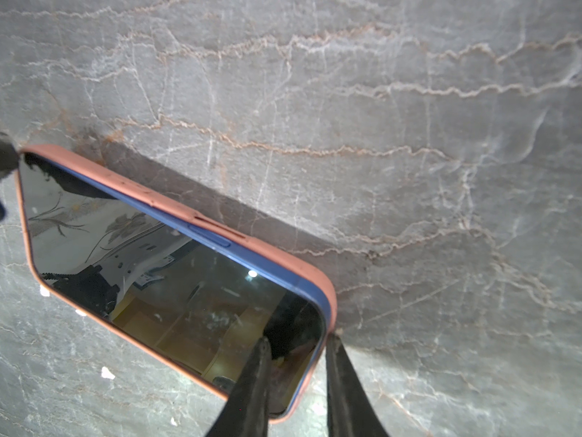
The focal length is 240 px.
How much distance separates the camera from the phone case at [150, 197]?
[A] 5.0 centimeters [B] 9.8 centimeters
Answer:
[B]
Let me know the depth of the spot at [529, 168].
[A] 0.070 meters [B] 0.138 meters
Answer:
[A]
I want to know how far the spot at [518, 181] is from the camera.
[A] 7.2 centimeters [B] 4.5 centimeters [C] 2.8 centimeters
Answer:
[A]
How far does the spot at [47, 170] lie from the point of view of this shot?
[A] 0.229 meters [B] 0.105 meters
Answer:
[B]
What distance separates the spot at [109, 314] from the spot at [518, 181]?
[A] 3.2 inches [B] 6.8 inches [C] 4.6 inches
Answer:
[B]
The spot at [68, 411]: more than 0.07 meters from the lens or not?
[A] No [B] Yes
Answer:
[B]
